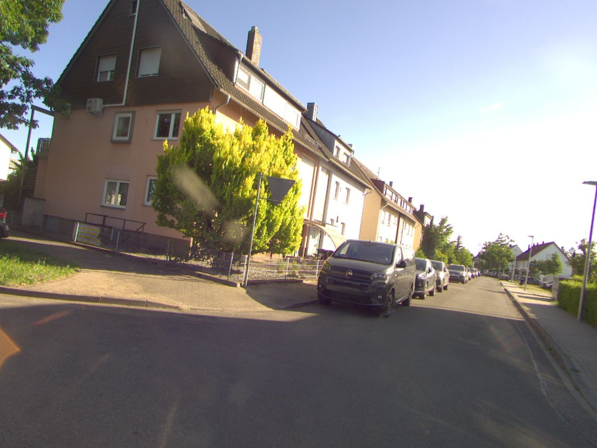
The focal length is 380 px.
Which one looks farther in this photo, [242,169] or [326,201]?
[326,201]

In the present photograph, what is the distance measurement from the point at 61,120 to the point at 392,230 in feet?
117

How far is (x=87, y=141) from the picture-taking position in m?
19.0

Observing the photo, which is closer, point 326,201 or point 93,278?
point 93,278

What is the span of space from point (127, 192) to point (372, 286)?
13.5 metres

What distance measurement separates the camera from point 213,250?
11.1 metres

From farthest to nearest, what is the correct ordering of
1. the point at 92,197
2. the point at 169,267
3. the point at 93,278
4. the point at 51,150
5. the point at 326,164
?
the point at 326,164 → the point at 51,150 → the point at 92,197 → the point at 169,267 → the point at 93,278

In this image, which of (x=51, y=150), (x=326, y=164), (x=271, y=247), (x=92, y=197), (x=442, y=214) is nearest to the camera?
(x=271, y=247)

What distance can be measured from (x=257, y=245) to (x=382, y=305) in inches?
151

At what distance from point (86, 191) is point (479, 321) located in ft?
58.9

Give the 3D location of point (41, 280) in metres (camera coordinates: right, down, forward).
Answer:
(-4.97, 1.04, 7.12)

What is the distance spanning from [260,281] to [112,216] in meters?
10.2

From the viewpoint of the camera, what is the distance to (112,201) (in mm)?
18022

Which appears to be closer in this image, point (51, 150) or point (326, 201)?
point (51, 150)

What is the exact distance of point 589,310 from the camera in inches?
611

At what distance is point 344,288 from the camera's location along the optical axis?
939 cm

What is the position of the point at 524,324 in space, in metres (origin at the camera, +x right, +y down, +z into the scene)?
(7.58, 3.25, 13.14)

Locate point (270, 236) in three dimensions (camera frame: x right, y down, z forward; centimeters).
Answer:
(-85, 37, 1127)

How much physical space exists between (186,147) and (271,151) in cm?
261

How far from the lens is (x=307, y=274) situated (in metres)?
16.7

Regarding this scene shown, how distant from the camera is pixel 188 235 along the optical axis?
1280cm

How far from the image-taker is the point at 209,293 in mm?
8804

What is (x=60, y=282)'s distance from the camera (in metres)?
7.42
